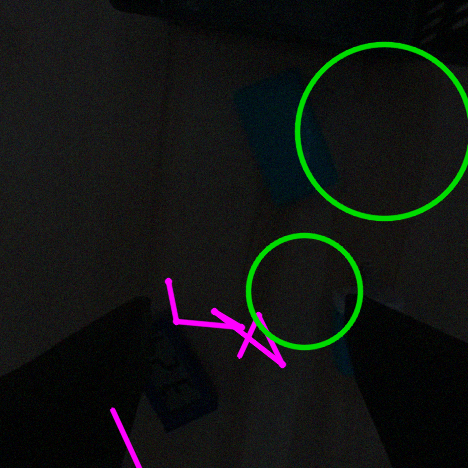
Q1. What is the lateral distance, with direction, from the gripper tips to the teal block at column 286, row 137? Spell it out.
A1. right three centimetres

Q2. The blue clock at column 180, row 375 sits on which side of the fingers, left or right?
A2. left

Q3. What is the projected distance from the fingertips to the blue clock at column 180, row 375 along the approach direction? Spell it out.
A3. ten centimetres

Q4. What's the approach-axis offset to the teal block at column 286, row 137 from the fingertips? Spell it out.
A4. twelve centimetres

